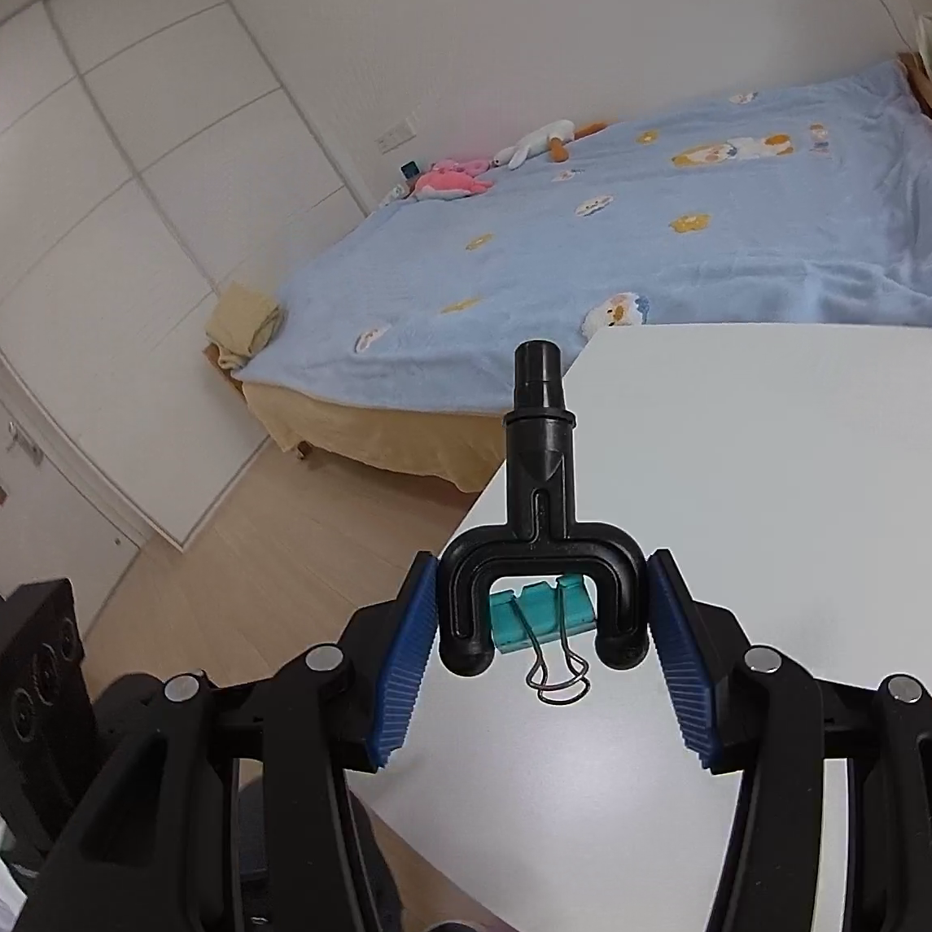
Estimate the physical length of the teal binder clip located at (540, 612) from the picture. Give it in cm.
Around 2.4 cm long.

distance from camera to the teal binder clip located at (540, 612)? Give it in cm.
Estimated at 11.2 cm.

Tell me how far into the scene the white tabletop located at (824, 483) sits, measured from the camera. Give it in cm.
The depth is 22.4 cm.

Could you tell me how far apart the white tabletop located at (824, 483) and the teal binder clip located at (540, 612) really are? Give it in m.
Estimated: 0.183 m.

